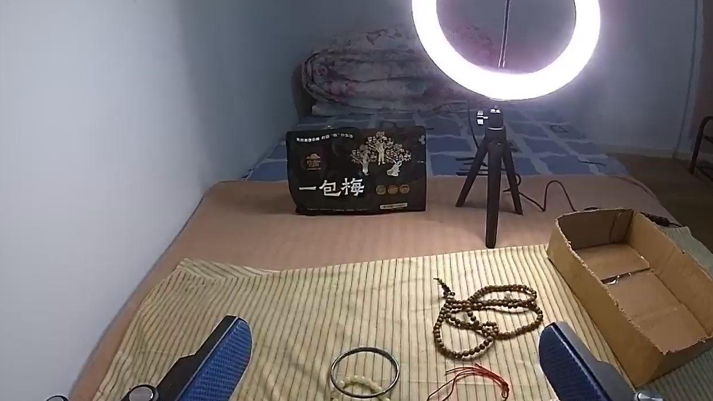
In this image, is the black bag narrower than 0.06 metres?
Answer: no
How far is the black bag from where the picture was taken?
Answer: 0.59 metres
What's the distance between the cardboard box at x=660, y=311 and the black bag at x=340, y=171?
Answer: 0.54 metres
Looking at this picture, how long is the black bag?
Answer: 0.24 metres
